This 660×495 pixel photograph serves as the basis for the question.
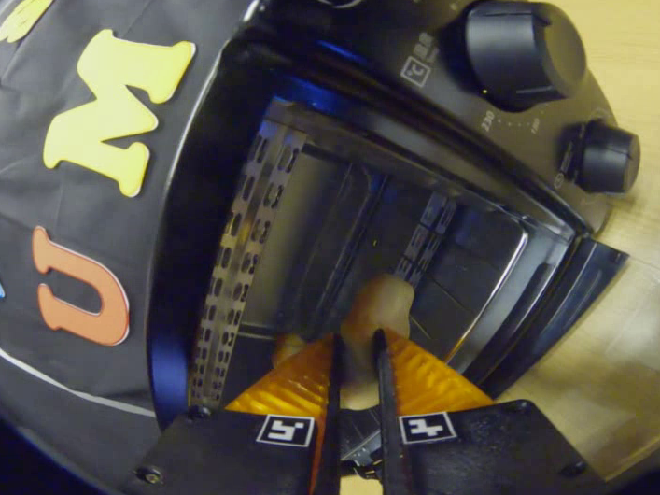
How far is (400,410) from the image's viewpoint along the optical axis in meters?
0.078

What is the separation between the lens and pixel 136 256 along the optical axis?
543 millimetres

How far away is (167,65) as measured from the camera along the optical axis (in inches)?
16.35

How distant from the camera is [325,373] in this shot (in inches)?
4.12

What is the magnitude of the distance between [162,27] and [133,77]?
0.442 feet

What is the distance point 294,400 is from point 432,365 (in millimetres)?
53

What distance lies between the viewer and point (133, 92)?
42.1cm

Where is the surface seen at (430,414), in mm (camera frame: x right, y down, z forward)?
(28, 56, 71)

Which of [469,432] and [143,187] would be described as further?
[143,187]

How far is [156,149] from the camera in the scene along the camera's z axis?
1.574 feet

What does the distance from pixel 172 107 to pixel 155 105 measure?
0.041 m

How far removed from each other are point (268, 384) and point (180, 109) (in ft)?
1.866

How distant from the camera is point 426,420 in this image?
68mm

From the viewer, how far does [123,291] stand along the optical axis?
53.5 centimetres

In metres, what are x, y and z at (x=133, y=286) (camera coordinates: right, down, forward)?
(-0.425, 0.106, 0.543)

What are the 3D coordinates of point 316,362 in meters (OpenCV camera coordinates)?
(-0.006, 0.053, 0.113)

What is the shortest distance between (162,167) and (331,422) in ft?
1.896

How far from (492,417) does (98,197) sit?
0.691m

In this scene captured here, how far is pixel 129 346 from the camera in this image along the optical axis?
522 mm
